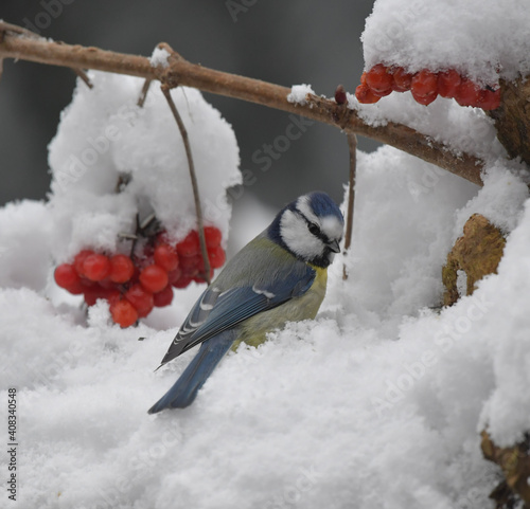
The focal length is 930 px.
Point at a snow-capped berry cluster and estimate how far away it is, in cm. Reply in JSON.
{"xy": [141, 273], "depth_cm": 37.2}
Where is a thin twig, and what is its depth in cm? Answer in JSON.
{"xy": [191, 177], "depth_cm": 36.2}
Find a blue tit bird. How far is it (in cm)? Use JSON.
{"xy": [259, 291], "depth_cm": 37.3}
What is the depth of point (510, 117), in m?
0.30
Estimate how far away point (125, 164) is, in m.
0.38
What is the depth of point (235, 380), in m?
0.28
